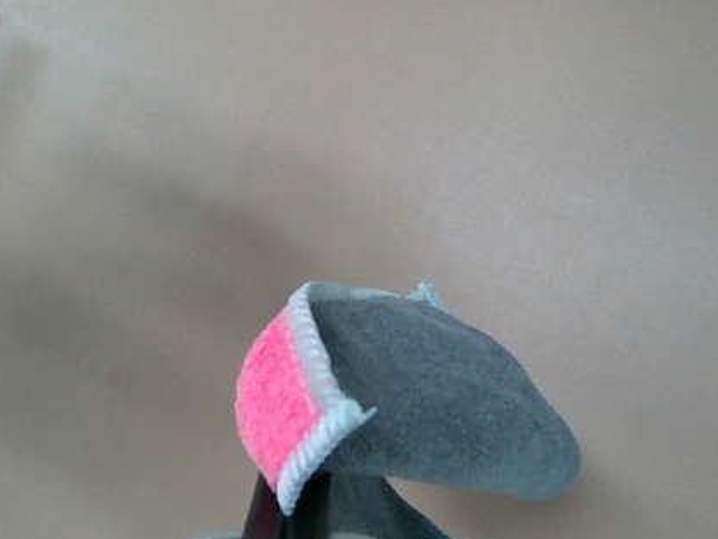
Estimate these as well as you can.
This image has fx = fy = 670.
Need depth of pixel <646, 202> from the camera.
A) 191 millimeters B) 459 millimeters C) 296 millimeters
B) 459 millimeters
How far does the camera sit from pixel <387, 121>?
A) 532 millimeters B) 1100 millimeters
A) 532 millimeters
Which is nearer to us in this shot, pixel <610, 225> or pixel <399, 38>?
A) pixel <610, 225> B) pixel <399, 38>
A) pixel <610, 225>
Is the separation between pixel <190, 159> and the camera under 1400 millimeters?
A) No B) Yes
B) Yes
How far off is pixel <119, 192> from whoever took this picture?
A) 368 millimeters B) 1005 millimeters C) 608 millimeters
C) 608 millimeters
